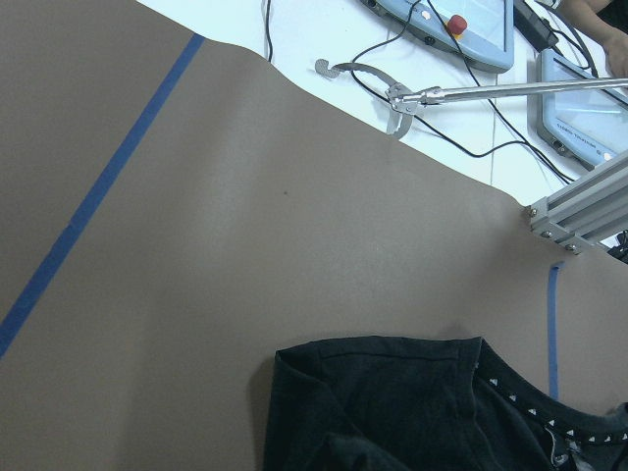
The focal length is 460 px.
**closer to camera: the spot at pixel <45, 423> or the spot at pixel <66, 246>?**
The spot at pixel <45, 423> is nearer the lens.

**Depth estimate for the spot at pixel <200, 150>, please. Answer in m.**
That's 0.353 m.

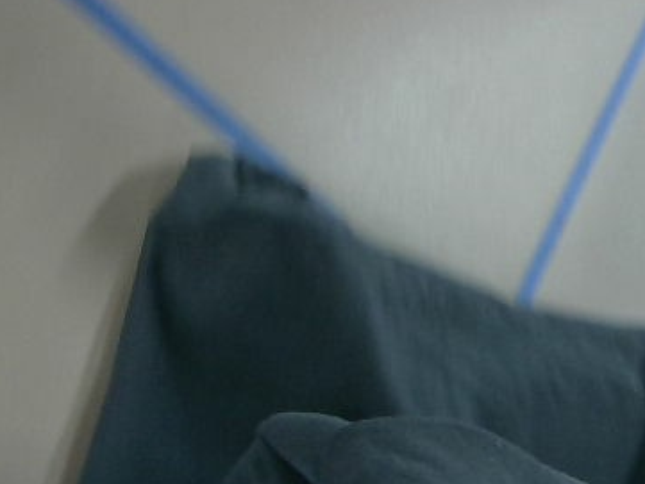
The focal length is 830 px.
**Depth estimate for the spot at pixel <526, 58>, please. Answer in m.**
That's 0.419 m.

